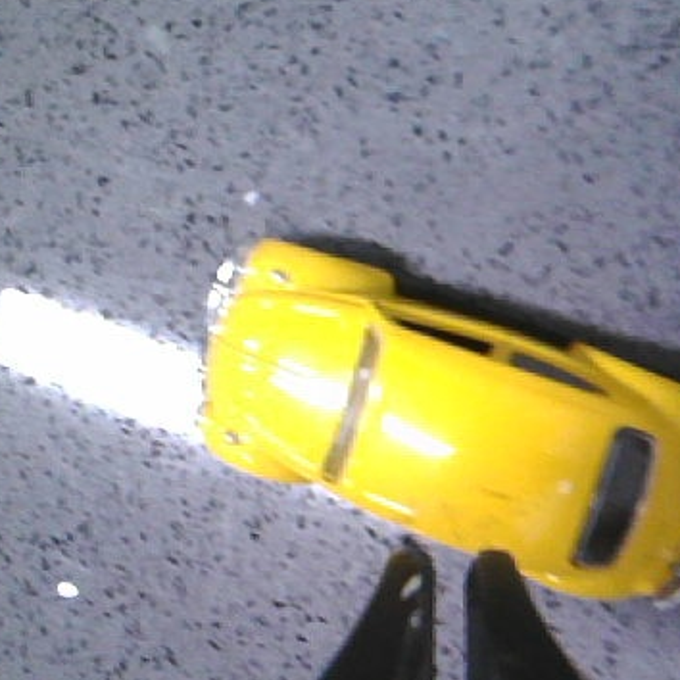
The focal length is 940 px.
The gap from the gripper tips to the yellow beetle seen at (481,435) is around 5.2 cm.
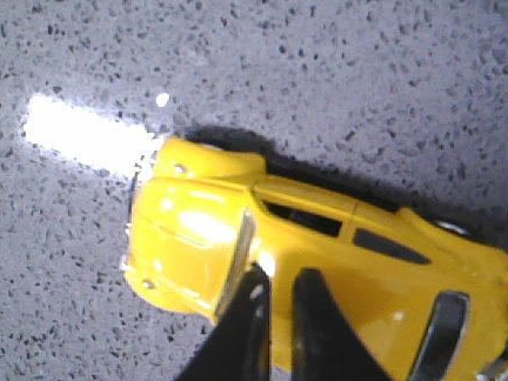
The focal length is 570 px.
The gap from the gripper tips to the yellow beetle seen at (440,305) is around 3.9 cm.
